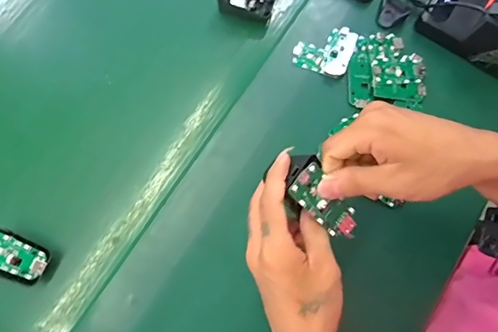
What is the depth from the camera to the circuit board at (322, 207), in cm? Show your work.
Edges: (291, 157), (349, 238)
True size parallel to the image plane ~ 7.9 cm
Size in pixels = sqrt((349 - 291)**2 + (238 - 157)**2) = 100 px
Focal length ~ 420 px
Depth = focal length * true size / size in pixels = 420 * 7.9 / 100 = 33.2 cm
